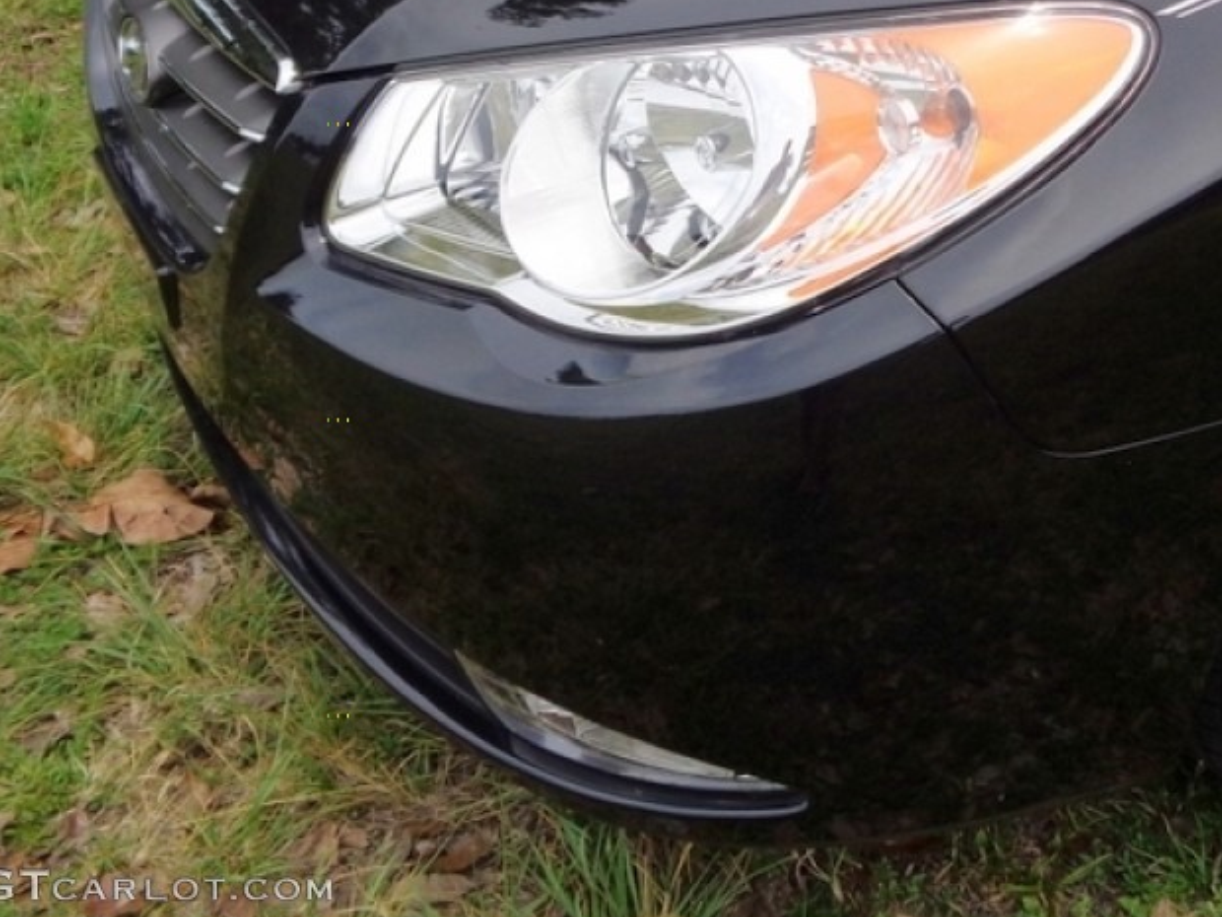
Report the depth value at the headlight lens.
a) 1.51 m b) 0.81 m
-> a
